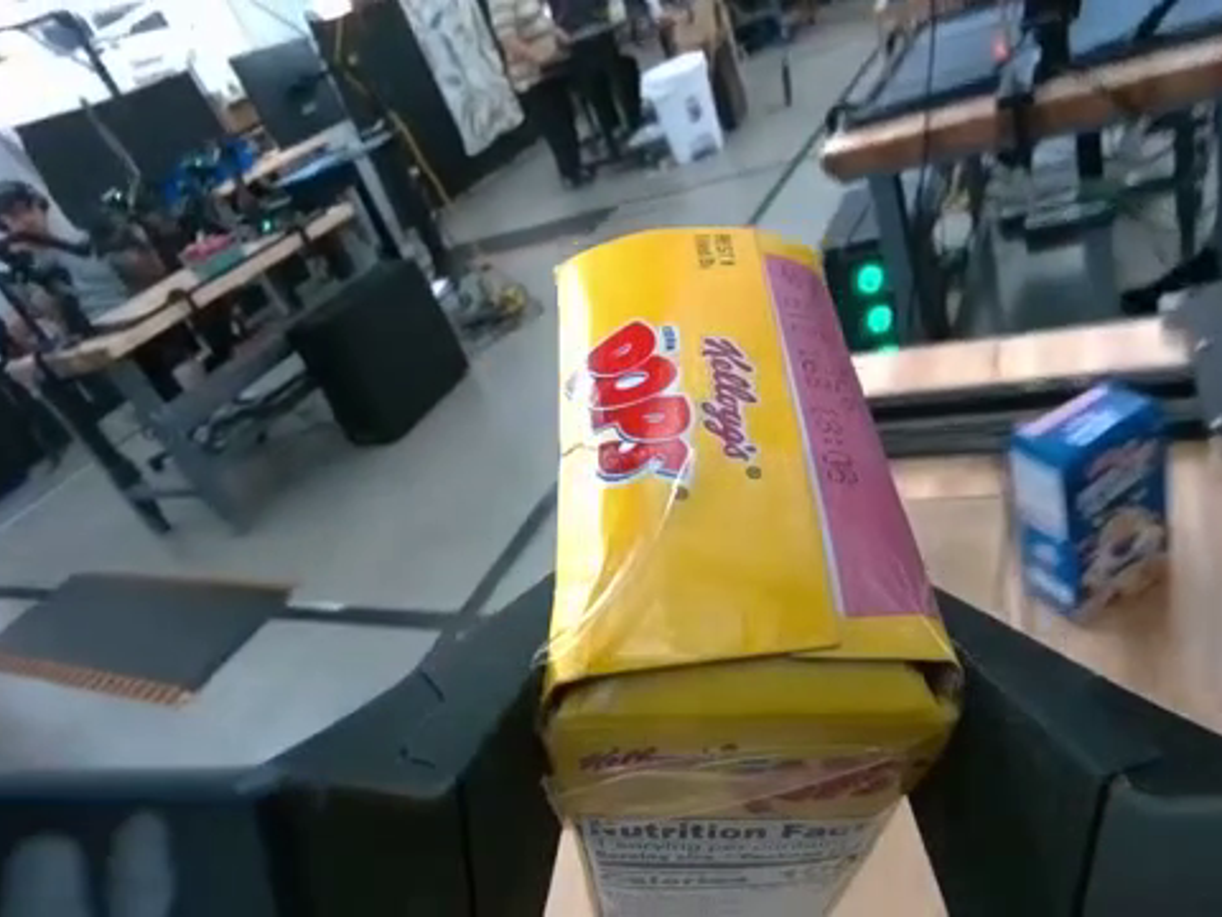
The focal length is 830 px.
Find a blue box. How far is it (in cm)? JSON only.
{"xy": [1093, 449], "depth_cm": 43.0}
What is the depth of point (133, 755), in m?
2.23
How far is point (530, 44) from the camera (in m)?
5.69
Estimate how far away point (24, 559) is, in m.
3.82
